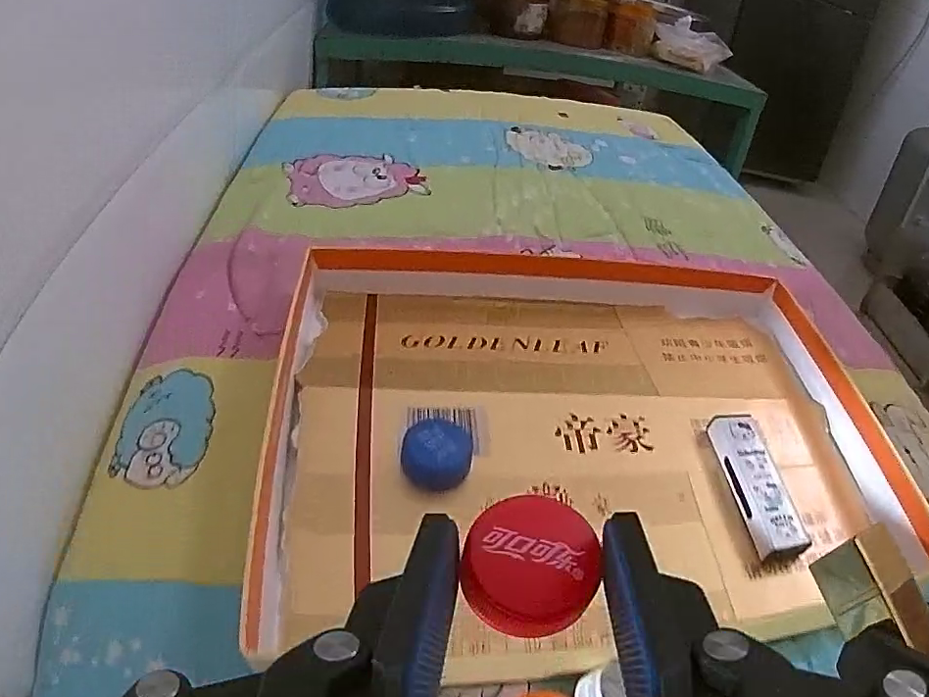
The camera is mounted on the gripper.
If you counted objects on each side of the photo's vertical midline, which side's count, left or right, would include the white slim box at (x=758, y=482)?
right
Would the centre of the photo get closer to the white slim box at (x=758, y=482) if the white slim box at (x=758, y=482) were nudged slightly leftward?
yes
